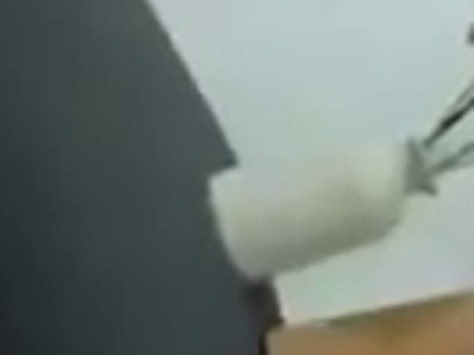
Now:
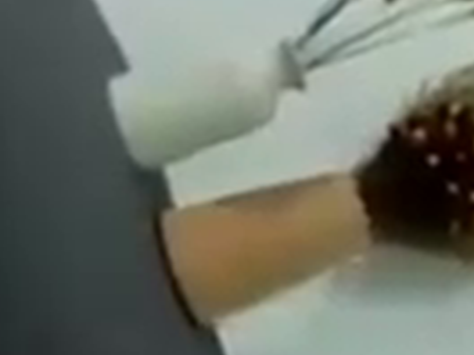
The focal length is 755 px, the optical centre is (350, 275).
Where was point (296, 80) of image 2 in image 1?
[424, 183]
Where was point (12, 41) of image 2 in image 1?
[82, 145]
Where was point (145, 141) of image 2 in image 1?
[251, 248]
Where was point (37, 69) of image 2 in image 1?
[117, 179]
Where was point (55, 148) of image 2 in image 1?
[136, 282]
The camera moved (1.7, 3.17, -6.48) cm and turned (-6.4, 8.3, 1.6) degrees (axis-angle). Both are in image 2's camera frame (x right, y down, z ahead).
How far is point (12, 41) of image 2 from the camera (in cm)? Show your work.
Match in image 1: (82, 145)
Lens distortion: too large to triangulate
Depth ≈ 28.1 cm
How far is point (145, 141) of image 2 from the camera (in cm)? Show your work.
Match in image 1: (251, 248)
Lens distortion: too large to triangulate
Depth ≈ 50.3 cm
